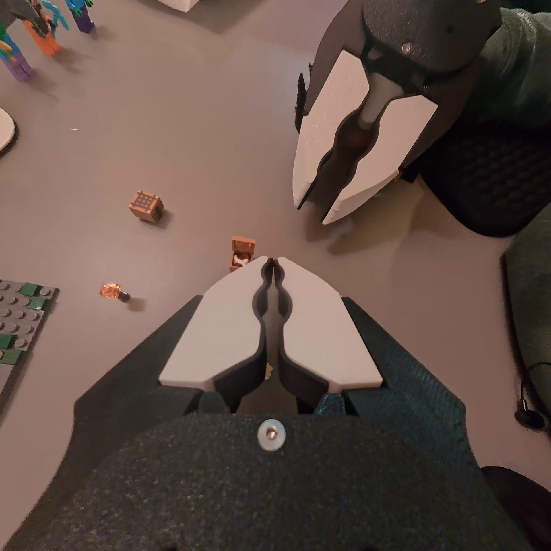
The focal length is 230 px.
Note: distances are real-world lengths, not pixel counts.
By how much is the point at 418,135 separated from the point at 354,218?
8.0 centimetres

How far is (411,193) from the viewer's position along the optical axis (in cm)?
23.2

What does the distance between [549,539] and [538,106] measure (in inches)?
13.79

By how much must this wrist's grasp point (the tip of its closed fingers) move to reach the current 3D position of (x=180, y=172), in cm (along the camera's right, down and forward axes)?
(-8.1, -8.0, 5.6)

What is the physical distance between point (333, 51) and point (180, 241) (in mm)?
159

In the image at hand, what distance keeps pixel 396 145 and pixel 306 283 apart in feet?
0.368

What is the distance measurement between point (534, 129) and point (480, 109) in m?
0.087

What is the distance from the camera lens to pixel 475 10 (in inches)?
4.93

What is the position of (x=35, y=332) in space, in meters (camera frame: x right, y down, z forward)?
(-0.152, 0.036, 0.146)

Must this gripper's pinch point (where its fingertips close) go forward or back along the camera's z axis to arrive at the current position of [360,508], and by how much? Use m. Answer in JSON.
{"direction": "back", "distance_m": 0.104}

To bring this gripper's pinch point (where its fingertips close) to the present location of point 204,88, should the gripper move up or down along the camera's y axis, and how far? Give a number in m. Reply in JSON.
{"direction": "up", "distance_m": 0.181}

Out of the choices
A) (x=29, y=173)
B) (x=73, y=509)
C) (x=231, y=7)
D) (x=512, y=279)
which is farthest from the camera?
(x=231, y=7)

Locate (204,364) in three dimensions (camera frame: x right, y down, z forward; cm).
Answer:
(-2.1, 2.6, 6.8)

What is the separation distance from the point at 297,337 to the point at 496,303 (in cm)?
22.8

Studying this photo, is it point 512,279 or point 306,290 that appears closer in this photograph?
point 306,290

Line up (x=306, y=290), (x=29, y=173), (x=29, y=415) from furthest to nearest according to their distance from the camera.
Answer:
1. (x=29, y=173)
2. (x=29, y=415)
3. (x=306, y=290)

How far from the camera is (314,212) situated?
0.208 meters

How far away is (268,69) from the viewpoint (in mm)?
258

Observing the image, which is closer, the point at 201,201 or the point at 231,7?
the point at 201,201

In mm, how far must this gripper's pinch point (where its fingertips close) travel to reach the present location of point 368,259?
101

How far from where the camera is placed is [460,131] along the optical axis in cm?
24.8

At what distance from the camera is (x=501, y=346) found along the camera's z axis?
19.2 cm

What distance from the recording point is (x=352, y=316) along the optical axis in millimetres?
86

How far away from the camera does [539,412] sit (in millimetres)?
178

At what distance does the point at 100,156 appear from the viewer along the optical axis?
0.633ft

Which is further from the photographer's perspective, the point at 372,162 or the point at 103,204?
the point at 103,204

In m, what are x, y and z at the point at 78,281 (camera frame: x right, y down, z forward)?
(-0.136, 0.004, 0.160)
